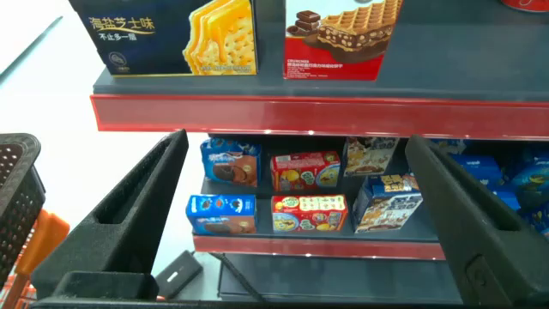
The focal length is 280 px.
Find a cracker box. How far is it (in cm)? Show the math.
Location: (315, 213)
Endpoints: (273, 213), (346, 213)
Span in the image = 346 - 273 = 73 px
True span ≈ 14.5 cm
Distance from the camera = focal length · true span / span in the image = 280 · 14.5 / 73 = 55.6 cm
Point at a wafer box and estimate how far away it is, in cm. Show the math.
Location: (340, 30)
Endpoints: (285, 38), (388, 40)
Span in the image = √((388 - 285)² + (40 - 38)²) = 103 px
True span ≈ 9.3 cm
Distance from the camera = focal length · true span / span in the image = 280 · 9.3 / 103 = 25.3 cm
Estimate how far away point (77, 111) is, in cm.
153.0
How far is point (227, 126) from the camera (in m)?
0.297
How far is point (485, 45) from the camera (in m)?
0.344
